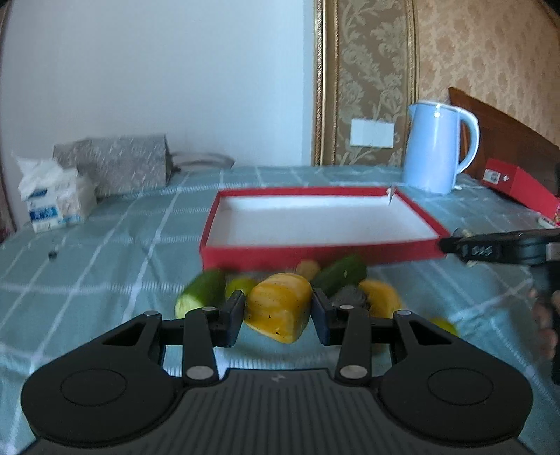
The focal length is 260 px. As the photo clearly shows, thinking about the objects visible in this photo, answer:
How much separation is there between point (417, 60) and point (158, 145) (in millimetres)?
911

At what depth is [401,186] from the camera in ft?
1.985

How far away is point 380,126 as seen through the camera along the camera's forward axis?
802 mm

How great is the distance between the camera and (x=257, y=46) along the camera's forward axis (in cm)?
68.9

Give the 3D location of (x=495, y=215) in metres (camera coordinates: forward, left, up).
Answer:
(0.469, -0.527, 0.044)

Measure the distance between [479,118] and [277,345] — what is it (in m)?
1.268

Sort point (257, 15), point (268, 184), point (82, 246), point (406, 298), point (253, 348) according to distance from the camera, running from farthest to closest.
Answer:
point (257, 15), point (268, 184), point (82, 246), point (406, 298), point (253, 348)

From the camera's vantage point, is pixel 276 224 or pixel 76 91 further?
pixel 76 91

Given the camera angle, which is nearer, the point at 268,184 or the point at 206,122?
the point at 268,184

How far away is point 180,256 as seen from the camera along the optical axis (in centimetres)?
31.0

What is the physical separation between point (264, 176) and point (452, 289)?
0.480 meters

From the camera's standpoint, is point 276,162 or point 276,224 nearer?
point 276,224

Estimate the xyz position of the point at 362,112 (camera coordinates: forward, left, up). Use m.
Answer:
(0.769, -0.280, 0.402)

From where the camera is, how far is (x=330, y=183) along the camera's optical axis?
1.942ft

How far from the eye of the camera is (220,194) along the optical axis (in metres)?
0.429

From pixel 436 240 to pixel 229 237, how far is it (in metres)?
0.275

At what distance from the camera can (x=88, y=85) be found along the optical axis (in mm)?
602

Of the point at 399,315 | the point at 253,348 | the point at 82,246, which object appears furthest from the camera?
the point at 82,246

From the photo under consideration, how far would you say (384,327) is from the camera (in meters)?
0.091

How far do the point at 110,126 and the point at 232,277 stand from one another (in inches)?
30.43

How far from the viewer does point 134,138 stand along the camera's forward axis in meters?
0.478

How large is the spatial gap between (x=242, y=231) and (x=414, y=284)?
9.36 inches

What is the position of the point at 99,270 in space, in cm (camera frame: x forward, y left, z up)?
(27.2, 22.2, -4.6)
